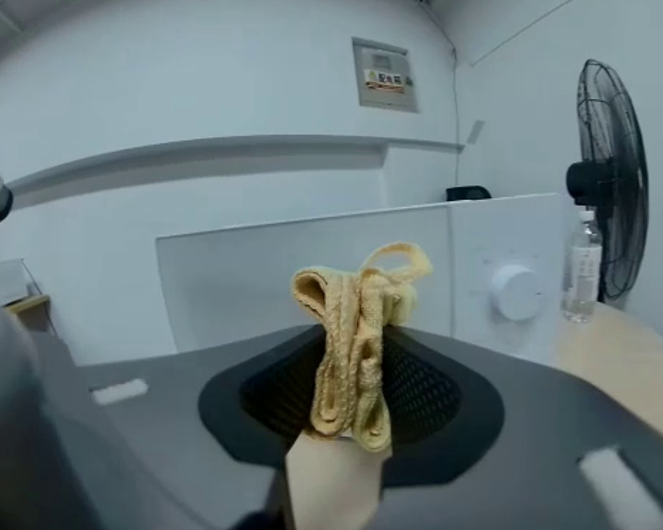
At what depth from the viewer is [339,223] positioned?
16.6 centimetres

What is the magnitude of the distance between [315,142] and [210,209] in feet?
2.298

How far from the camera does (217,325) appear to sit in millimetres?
244

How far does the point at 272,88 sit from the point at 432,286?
1.267 m

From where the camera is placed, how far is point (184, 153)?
0.984 m

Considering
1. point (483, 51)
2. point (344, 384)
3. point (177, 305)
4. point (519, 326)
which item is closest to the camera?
point (344, 384)

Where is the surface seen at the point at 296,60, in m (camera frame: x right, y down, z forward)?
(-0.236, -1.144, 0.880)

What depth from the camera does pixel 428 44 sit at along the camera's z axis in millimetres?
1013

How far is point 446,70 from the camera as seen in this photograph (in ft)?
3.554

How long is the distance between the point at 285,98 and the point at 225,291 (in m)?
1.147

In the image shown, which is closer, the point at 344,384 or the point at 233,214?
the point at 344,384

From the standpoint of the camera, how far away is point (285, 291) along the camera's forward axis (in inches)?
7.78

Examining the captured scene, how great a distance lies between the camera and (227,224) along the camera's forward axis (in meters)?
1.119

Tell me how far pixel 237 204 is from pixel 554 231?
1.254 meters

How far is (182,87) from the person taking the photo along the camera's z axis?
2.556 ft

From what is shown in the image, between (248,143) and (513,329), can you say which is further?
(248,143)

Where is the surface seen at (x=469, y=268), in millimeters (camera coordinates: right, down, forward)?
(101, 6, 140)
